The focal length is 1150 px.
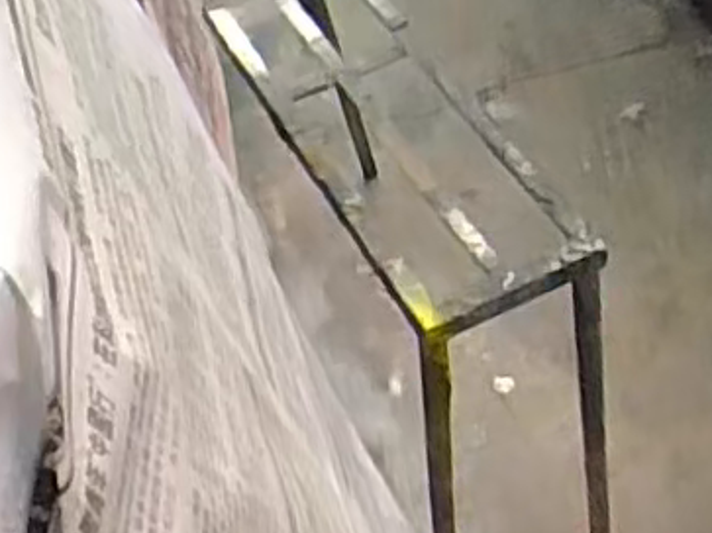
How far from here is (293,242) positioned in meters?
2.069

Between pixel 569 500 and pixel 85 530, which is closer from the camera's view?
pixel 85 530

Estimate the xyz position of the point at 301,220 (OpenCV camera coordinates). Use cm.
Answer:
(-10.1, -8.5, 212.0)

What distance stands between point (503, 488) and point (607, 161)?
2.189ft

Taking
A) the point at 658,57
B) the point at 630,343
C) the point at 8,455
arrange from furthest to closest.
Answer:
the point at 658,57
the point at 630,343
the point at 8,455

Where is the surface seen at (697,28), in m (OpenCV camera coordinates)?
(0.680, -0.475, 2.263)

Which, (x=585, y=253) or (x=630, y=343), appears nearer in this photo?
(x=585, y=253)

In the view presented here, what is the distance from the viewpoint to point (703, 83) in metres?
2.083

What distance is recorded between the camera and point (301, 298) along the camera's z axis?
1.921m

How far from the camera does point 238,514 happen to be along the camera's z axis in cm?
28.3

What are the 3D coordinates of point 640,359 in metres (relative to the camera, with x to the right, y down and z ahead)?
(0.454, 0.149, 1.827)

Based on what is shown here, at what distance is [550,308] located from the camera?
171.6 centimetres

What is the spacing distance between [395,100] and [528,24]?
1.082 feet

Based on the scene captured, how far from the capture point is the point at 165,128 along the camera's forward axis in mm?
443

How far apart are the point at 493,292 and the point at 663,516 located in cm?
65.1

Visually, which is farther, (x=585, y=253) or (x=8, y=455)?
(x=585, y=253)

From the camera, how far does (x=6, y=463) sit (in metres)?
0.197

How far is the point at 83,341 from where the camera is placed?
0.226 meters

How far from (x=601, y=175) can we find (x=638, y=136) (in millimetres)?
98

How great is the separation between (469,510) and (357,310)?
37.8cm

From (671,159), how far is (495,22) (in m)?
0.509

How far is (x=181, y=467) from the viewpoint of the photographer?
25.4 cm

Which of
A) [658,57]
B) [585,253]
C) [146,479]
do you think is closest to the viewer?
[146,479]
